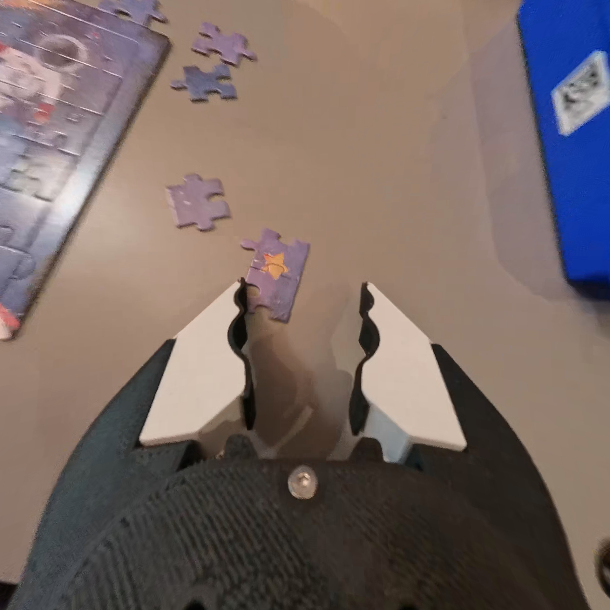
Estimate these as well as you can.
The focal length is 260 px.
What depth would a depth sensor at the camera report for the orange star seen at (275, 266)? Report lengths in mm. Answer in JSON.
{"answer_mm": 158}
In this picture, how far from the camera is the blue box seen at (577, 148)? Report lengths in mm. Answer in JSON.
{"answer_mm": 184}
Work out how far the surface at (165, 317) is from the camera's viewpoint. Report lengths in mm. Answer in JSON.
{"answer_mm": 143}
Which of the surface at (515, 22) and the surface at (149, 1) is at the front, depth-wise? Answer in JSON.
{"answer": "surface at (149, 1)"}
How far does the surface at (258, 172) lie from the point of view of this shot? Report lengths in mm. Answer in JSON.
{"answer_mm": 168}
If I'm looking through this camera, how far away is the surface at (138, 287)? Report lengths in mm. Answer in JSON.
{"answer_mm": 143}
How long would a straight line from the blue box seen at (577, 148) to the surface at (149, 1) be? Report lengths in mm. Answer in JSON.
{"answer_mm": 320}
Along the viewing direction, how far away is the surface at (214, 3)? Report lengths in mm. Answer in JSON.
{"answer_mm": 188}
